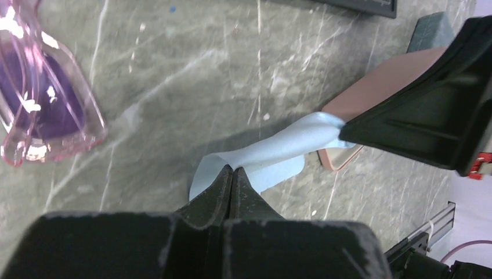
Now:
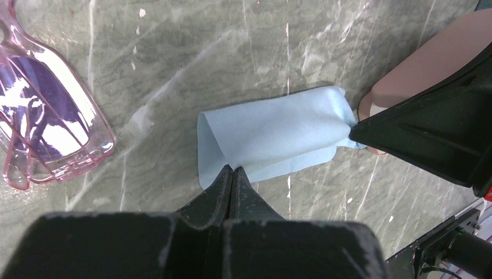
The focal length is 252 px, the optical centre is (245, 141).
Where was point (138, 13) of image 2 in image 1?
[139, 27]
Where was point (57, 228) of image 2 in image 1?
on the gripper
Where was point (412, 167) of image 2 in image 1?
[368, 185]
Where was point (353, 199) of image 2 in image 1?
[316, 211]
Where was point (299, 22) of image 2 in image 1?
[269, 51]
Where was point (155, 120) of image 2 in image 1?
[144, 117]
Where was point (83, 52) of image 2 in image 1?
[89, 51]
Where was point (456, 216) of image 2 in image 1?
[409, 238]
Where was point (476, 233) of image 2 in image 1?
[428, 255]
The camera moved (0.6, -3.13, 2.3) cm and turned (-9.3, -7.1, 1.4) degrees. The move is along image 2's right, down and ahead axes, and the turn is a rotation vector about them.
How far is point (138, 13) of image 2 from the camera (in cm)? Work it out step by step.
Same point in image 1: (139, 27)
Lens distortion: small
Without the rotation = (139, 27) rotated by (9.3, 7.1, -1.4) degrees = (163, -17)
Parallax in y = -17 - 13 = -30 px
Pixels from centre = -17 - 141 = -158 px
Depth = (focal length * move down - pixels from centre * move ahead) / parallax = (252 * (-3.13) - (-158) * 2.3) / (-30) = (-788.76 - (-363.4)) / (-30) = -425.36 / (-30) = 14.2 cm
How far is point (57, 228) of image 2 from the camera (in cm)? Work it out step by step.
Same point in image 1: it moves with the camera, so can't triangulate
Depth by eye: about 3.3 cm
